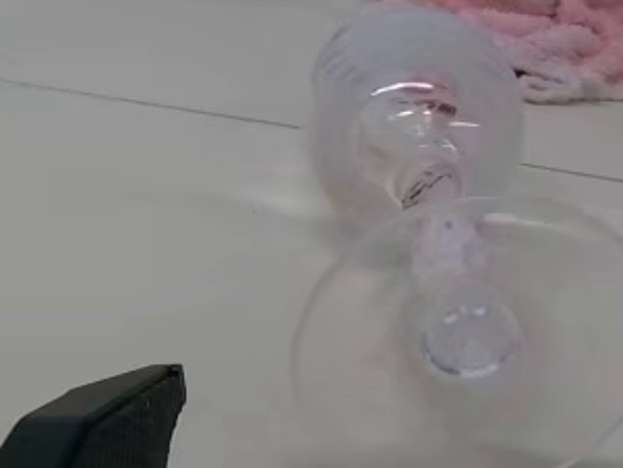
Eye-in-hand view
Measured point to point, the spot at 402,351 and the pink towel at pixel 592,11 are thirty-five centimetres apart.
From the look of it, the pink towel at pixel 592,11 is forty-seven centimetres from the camera.
How much farther the spot at 402,351 is than the spot at 87,417 from the camera: twelve centimetres.
The distance between the lens and the spot at 619,34 is forty-seven centimetres.
